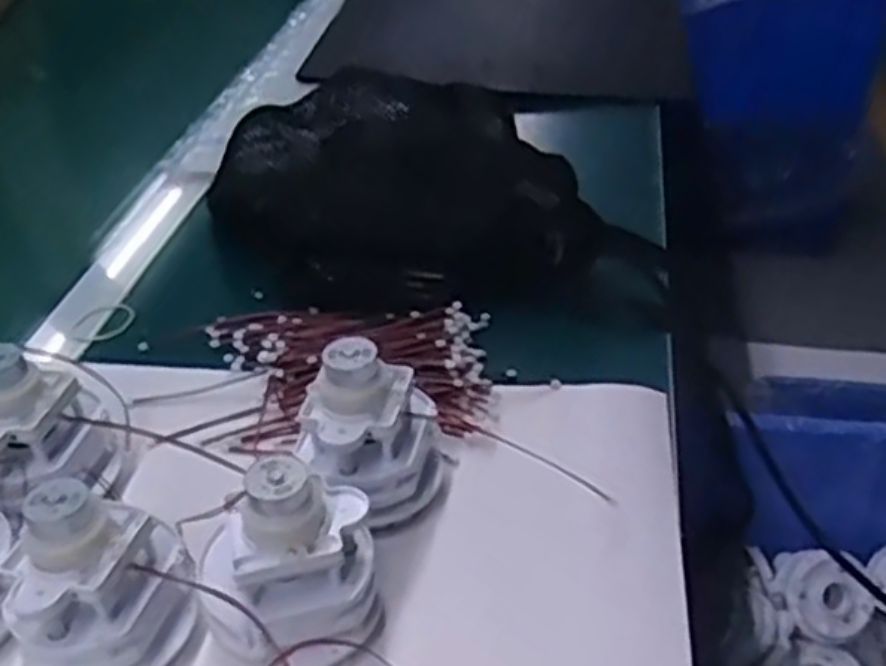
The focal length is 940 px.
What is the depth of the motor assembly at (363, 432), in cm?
43.2
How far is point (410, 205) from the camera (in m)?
0.534
